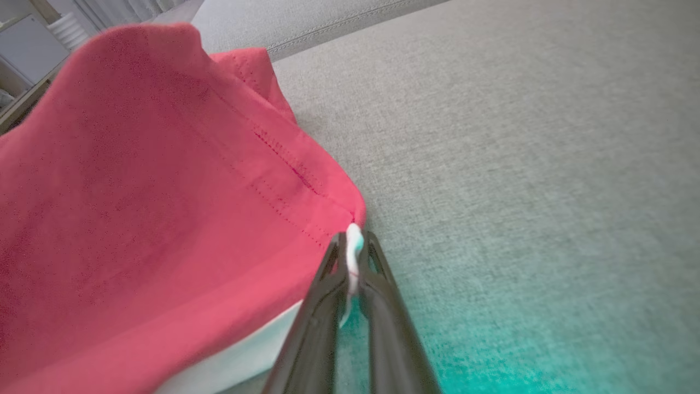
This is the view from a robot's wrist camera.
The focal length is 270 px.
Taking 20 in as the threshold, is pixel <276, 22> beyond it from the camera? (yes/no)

No.

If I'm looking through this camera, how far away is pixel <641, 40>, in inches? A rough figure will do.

6 in.

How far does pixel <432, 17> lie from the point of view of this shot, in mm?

243 mm.

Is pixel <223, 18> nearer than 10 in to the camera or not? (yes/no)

No.

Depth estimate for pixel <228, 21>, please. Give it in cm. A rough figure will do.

43 cm.

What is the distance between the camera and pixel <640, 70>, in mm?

143 mm.

